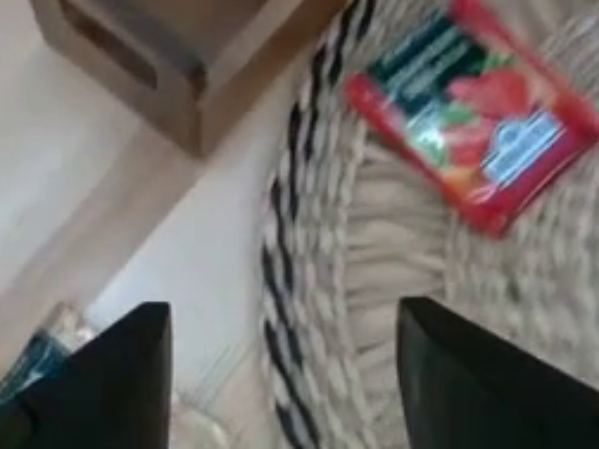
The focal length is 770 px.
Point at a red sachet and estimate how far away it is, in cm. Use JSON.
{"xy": [486, 117], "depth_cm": 28.0}
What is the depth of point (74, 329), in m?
0.27
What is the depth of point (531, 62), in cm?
28.8
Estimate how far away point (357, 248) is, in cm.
27.4
